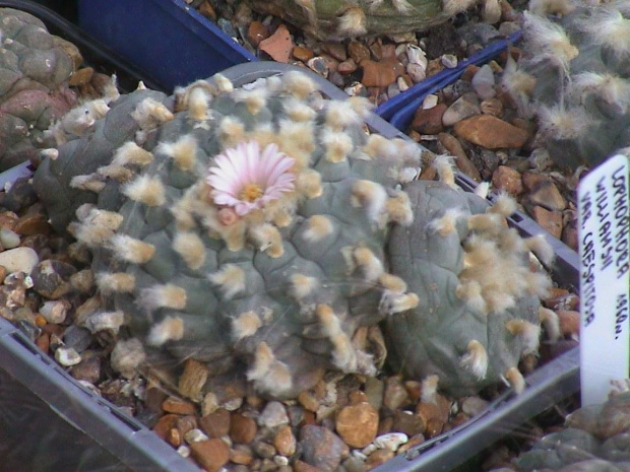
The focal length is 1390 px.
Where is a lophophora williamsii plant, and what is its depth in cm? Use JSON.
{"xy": [291, 243], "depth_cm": 35.0}
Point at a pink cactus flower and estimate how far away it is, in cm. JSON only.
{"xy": [250, 177], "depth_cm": 35.2}
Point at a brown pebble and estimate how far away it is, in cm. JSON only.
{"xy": [491, 132], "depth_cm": 46.7}
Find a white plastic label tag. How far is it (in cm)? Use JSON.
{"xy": [605, 277], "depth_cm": 35.7}
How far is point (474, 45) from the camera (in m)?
0.52
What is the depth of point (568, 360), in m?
0.38
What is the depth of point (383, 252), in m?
0.36
